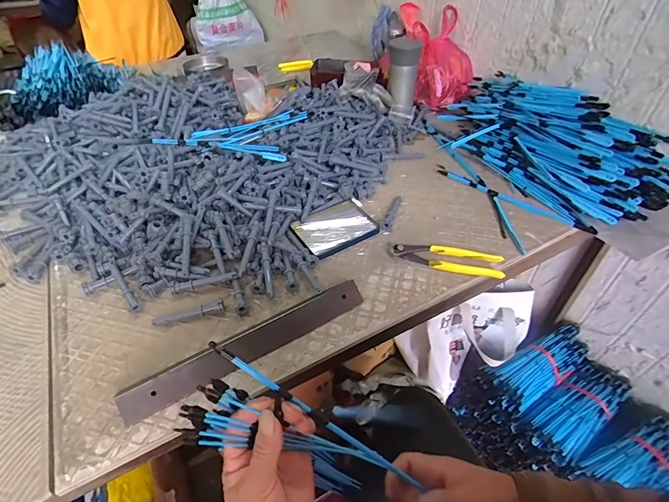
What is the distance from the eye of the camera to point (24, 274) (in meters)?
0.58

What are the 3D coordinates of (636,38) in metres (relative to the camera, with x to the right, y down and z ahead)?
(0.501, -0.353, 0.631)

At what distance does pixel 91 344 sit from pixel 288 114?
54.6 centimetres

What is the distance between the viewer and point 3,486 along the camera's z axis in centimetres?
37.9

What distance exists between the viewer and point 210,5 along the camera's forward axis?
1.84 metres

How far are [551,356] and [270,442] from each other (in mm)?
768

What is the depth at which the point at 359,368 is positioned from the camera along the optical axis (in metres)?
1.07

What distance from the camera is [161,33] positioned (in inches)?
68.65

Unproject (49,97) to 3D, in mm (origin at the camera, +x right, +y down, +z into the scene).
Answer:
(-683, -369, 911)

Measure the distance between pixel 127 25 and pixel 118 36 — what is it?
0.07m

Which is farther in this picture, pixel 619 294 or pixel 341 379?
pixel 341 379

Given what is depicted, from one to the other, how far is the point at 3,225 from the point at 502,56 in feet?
3.49

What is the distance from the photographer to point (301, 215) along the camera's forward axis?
656 millimetres

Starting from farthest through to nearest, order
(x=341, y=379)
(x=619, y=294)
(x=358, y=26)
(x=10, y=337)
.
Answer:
(x=358, y=26) > (x=341, y=379) > (x=619, y=294) > (x=10, y=337)

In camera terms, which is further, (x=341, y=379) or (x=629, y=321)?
(x=341, y=379)

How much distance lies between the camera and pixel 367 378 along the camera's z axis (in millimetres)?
1049

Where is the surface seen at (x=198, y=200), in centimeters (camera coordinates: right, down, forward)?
(-22.5, -8.4, 62.8)

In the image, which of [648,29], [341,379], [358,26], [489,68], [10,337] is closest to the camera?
[10,337]

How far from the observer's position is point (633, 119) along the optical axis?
661 millimetres

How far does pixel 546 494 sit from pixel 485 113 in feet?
2.21

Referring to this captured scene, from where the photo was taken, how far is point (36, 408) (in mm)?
436

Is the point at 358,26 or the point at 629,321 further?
the point at 358,26

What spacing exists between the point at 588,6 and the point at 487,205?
16.16 inches
